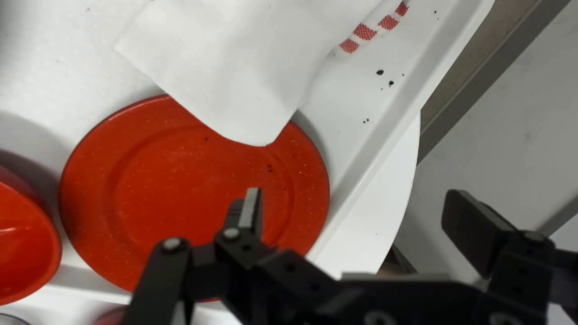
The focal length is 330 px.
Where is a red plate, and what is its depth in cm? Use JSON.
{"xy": [190, 190], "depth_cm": 34.0}
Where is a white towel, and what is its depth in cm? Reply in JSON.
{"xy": [244, 63], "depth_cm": 26.3}
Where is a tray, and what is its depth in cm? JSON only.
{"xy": [379, 109], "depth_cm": 34.5}
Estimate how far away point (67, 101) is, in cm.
27.6
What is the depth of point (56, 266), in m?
0.29
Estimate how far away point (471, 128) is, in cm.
131.3
